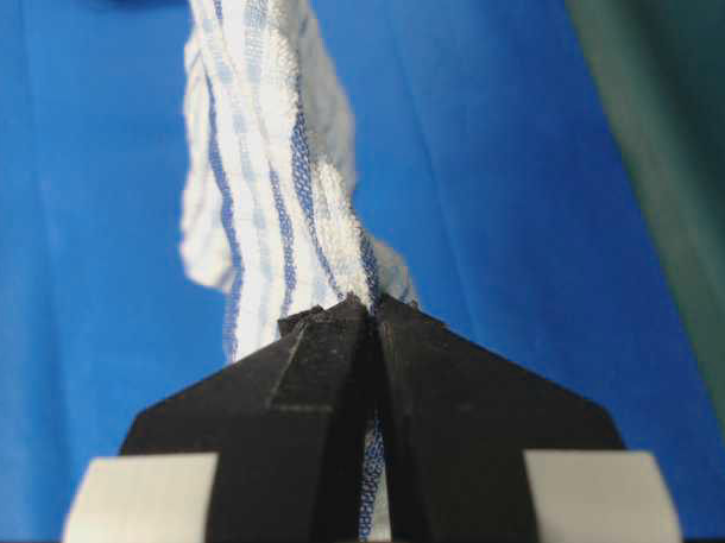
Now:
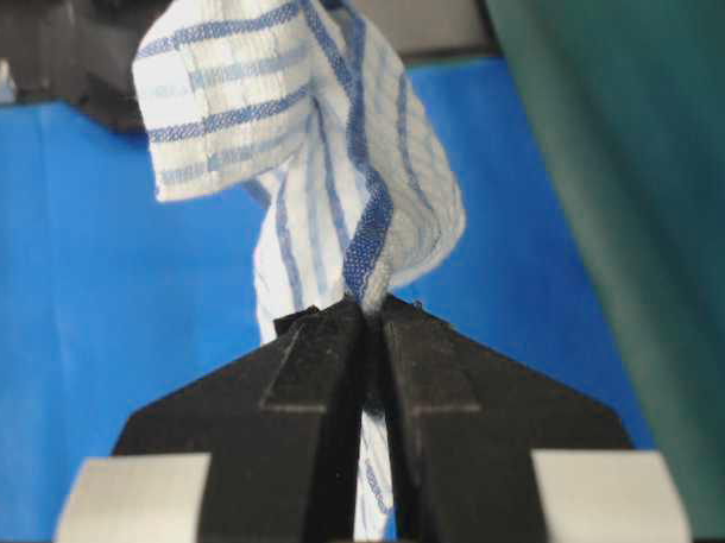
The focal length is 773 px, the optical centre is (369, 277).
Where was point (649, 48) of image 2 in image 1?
out of view
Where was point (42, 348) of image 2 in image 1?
[39, 226]
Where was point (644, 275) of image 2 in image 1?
[700, 155]
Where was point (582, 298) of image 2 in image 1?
[627, 182]
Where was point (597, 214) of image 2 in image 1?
[648, 87]
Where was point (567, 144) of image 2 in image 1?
[618, 8]
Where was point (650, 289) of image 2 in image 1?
[706, 170]
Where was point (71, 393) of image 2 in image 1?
[72, 274]
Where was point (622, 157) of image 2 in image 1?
[682, 20]
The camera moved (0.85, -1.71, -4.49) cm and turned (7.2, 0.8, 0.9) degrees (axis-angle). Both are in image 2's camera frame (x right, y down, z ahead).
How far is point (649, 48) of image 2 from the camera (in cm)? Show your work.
In image 1: out of view, so can't triangulate
Depth ≈ 51.8 cm
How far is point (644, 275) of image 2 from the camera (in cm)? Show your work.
In image 1: (700, 155)
Lens distortion: small
With the camera's turn undone = (700, 155) rotated by (-7.2, -0.8, -0.9) degrees = (682, 249)
Shift in x = 682 − 644 = 38 px
Pixels from centre = 682 − 369 = 313 px
Depth = (focal length × move right − pixels from centre × move ahead) ÷ shift = (773 × 0.85 − 313 × (-4.49)) ÷ 38 = (657.05 − (-1405.37)) ÷ 38 = 2062.42 ÷ 38 = 54.3 cm
